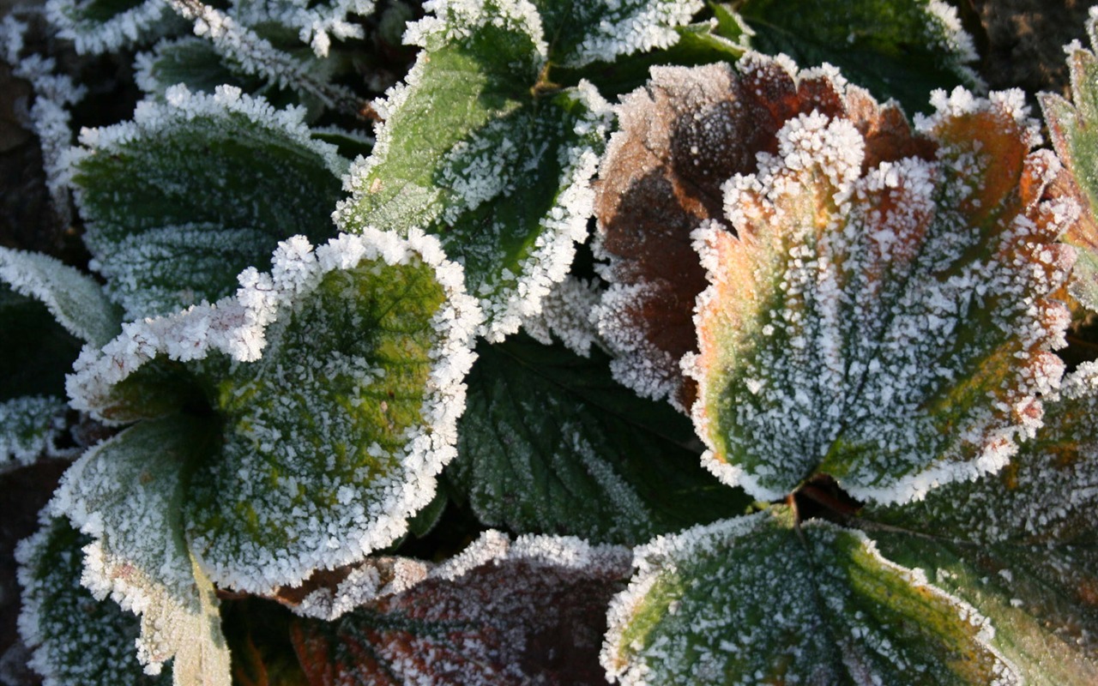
* **the dark green leaf located at <576, 450> camera range:** 195 mm
* **the reddish brown leaf located at <690, 193> camera range:** 178 mm
* **point <1028, 294> camera range:** 168 mm
* **point <490, 201> camera range:** 177 mm
* **point <627, 240> camera range:** 177 mm
* **point <287, 439> camera range:** 172 mm
* **spatial distance the dark green leaf located at <576, 450> to the reddish brown leaf located at <690, 193>:** 40 mm
* **point <627, 240> → point <490, 201> length:** 18 mm
